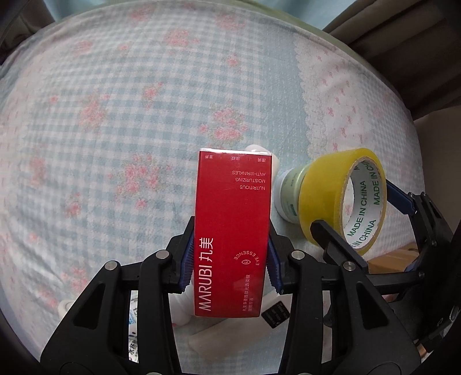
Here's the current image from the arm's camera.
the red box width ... 1.5 inches
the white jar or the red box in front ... the red box
